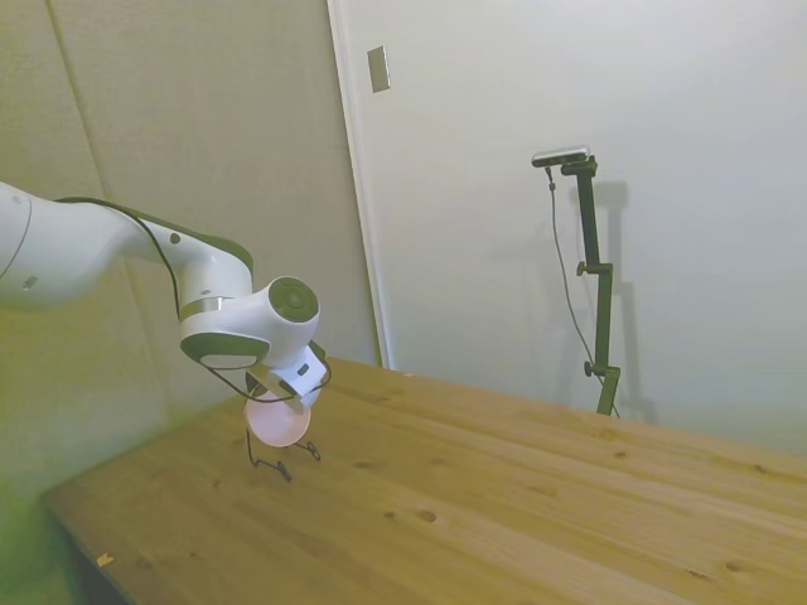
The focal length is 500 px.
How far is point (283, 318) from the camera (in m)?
0.624
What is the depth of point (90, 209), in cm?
51.4
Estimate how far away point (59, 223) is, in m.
0.459
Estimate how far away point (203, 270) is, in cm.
65.0
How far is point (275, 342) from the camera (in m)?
0.657
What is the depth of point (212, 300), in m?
0.630
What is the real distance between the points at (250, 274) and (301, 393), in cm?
19.4
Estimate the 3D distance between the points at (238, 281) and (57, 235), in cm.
23.6
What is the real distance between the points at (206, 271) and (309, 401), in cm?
26.4
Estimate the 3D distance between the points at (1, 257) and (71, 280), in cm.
5.7
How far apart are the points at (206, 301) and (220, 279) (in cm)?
3.8
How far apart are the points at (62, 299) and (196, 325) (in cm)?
16.0
